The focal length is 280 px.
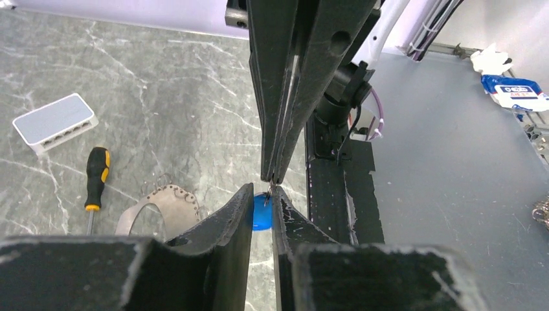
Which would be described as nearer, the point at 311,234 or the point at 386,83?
the point at 311,234

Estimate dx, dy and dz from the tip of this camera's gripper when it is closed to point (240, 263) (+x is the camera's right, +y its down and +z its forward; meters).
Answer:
(-0.005, 0.019, -0.053)

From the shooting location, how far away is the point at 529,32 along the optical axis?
0.749 meters

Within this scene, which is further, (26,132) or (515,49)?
(515,49)

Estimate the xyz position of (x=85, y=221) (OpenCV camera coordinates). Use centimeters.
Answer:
(-26.7, 9.2, 39.3)

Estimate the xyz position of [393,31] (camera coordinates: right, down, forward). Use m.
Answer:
(0.308, -0.322, 0.710)

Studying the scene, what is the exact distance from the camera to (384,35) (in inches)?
15.58

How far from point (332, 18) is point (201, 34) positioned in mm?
642

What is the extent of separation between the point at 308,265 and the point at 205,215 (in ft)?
1.345

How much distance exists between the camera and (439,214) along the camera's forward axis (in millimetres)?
472

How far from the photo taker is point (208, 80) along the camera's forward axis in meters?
0.580

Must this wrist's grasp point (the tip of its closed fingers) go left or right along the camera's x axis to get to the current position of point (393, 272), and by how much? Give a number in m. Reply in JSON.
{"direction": "right", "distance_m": 0.020}

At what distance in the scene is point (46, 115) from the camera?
45.5 centimetres

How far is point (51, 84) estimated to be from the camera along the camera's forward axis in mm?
521

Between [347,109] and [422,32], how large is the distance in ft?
1.177

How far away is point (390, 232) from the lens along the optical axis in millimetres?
441

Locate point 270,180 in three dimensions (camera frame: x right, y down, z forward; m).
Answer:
(-0.002, 0.012, 0.150)

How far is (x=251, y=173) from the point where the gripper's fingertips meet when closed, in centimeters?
32.4

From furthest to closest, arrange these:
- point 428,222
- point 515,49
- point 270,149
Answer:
point 515,49 → point 428,222 → point 270,149

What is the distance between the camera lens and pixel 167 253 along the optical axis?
1.55 inches

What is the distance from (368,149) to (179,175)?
0.343 meters

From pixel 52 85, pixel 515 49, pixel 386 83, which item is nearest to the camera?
pixel 52 85

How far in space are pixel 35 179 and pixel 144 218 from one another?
0.180 meters

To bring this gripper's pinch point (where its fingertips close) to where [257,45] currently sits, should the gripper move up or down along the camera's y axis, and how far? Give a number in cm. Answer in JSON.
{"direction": "up", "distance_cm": 6.2}

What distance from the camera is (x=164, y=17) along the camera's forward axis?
68.7 centimetres

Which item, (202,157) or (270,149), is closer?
(270,149)

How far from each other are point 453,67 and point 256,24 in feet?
2.635
